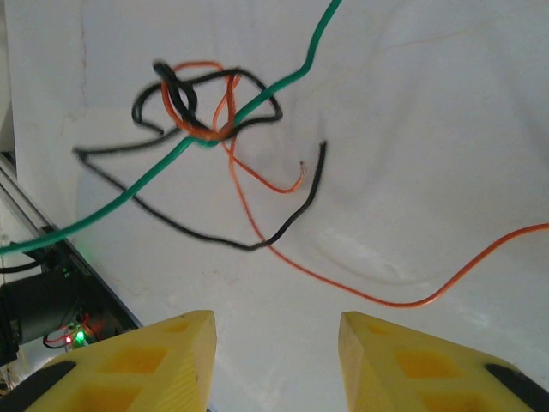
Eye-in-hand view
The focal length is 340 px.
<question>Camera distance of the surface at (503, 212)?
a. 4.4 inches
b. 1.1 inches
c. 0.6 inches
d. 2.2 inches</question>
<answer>a. 4.4 inches</answer>
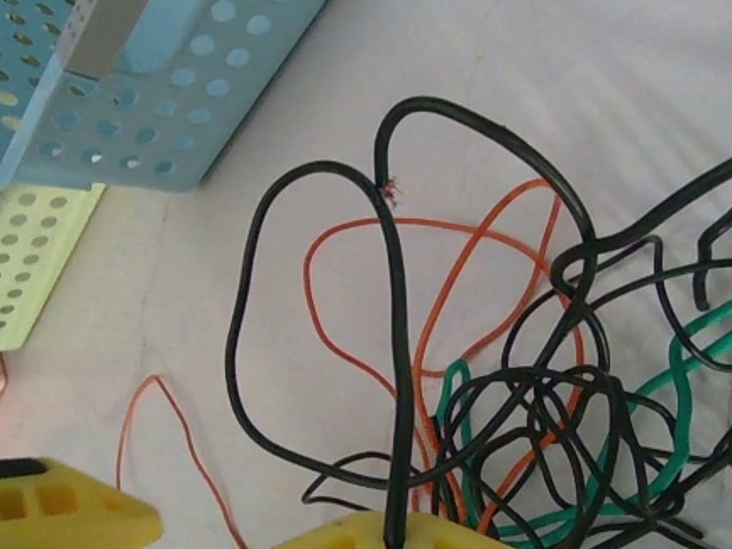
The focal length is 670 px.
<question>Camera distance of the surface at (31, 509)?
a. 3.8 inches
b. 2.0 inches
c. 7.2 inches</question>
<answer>c. 7.2 inches</answer>
